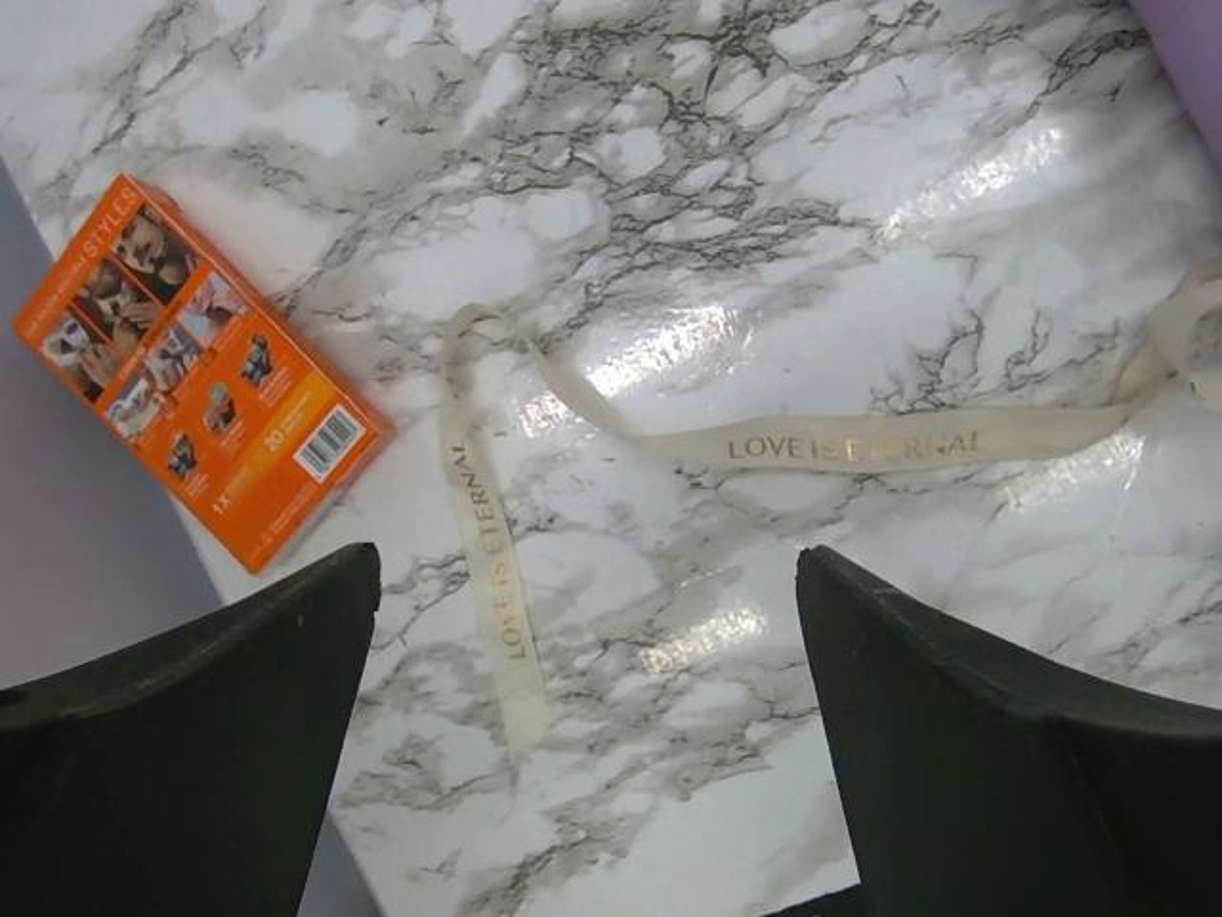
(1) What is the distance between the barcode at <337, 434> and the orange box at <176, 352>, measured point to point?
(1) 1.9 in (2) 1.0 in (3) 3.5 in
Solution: 3
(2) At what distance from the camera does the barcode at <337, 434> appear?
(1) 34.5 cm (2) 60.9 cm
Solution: 1
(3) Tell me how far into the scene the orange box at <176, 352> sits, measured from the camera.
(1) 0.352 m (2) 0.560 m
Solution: 1
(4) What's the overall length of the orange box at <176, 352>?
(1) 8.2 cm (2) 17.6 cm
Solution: 2
